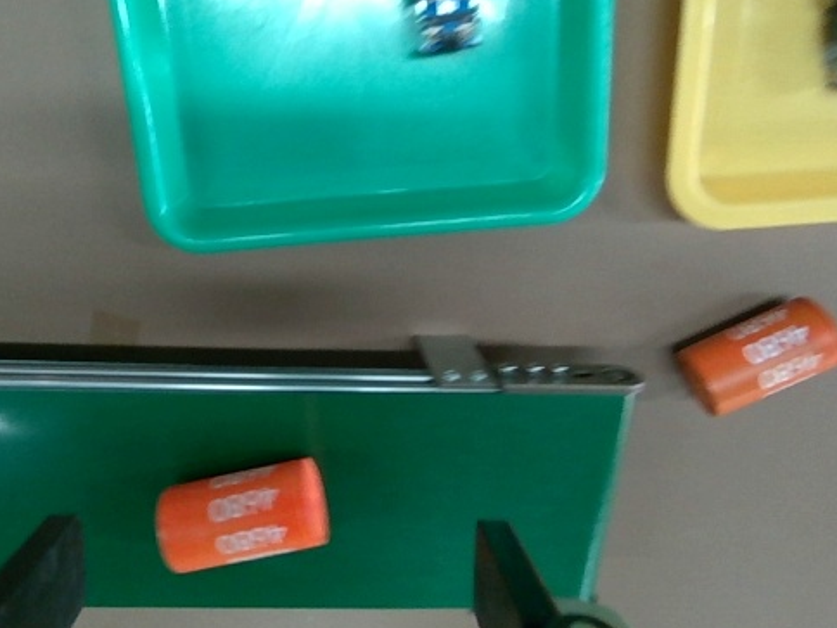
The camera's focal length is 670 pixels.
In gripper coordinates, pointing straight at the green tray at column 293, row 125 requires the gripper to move up.
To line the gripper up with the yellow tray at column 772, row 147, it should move 10.6 in to the right and 4.6 in up.
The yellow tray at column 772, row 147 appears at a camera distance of 15.1 in.
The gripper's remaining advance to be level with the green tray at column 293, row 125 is 9.0 in.
